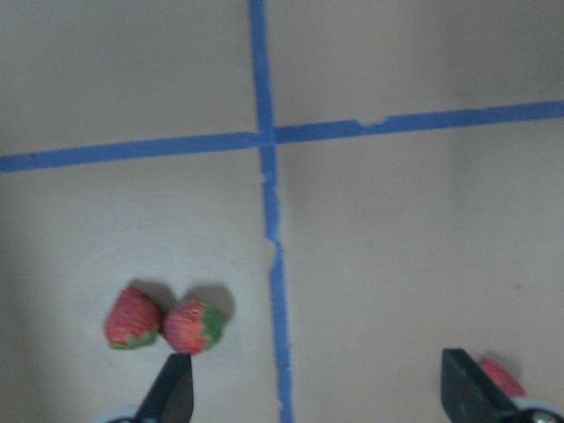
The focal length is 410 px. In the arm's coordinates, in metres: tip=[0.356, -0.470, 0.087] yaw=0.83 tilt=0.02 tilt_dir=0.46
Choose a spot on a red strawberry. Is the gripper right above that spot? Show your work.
Red strawberry: pixel (132, 325)
Going straight down, the gripper lands at: (301, 289)
Error right in the picture ≈ -0.095 m
Error up in the picture ≈ -0.010 m
Picture right, in the arm's axes = (cos(yaw), sin(yaw)) = (cos(0.83), sin(0.83)) = (0.675, 0.738)
Picture up, in the arm's axes = (-sin(yaw), cos(yaw)) = (-0.738, 0.675)
Move = error right × picture right + error up × picture up = -0.095 × (0.675, 0.738) + (-0.010) × (-0.738, 0.675) = (-0.057, -0.077) m
New position = tip + move = (0.356, -0.470) + (-0.057, -0.077) = (0.299, -0.547) m
Length of the move = √((-0.057)² + (-0.077)²) = 0.096 m
Lined up (within 0.02 m)? 0.096 ≥ 0.02, so no
